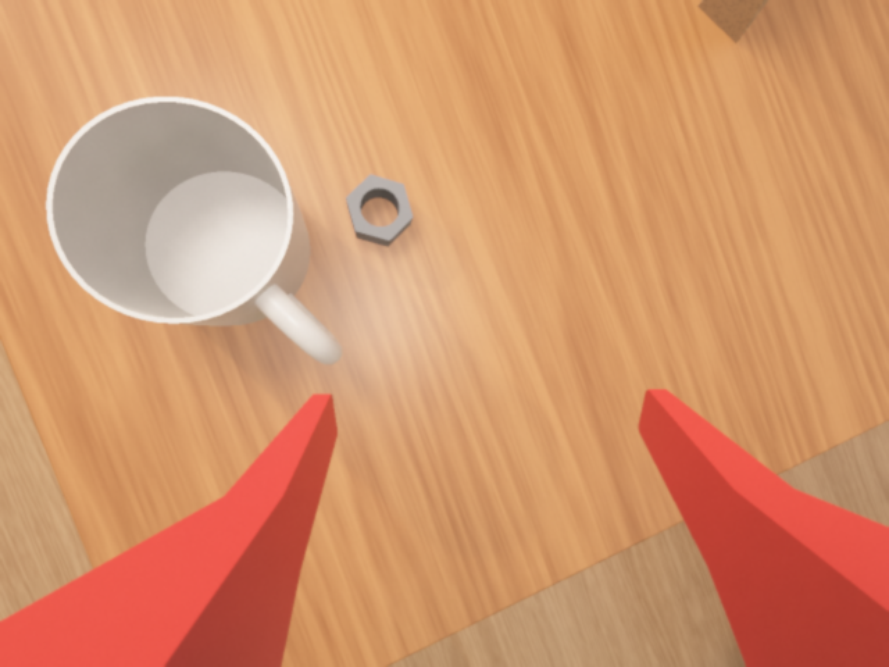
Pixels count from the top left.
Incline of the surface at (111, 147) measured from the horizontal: 89°
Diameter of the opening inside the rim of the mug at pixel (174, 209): 67 millimeters
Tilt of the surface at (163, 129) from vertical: 1°
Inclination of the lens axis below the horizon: 81°
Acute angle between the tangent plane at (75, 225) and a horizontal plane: 89°
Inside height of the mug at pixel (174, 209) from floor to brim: 54 millimeters
